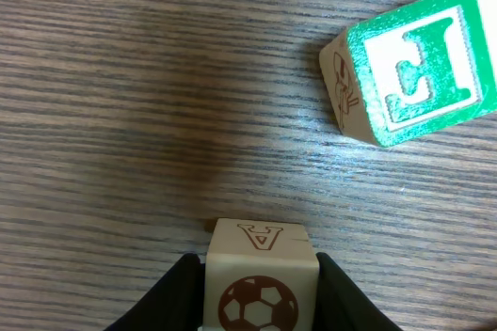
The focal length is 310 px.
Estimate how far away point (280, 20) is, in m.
0.098
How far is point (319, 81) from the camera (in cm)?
10.0
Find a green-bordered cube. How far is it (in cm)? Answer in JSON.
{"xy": [407, 64], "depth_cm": 6.8}
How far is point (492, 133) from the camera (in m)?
0.101
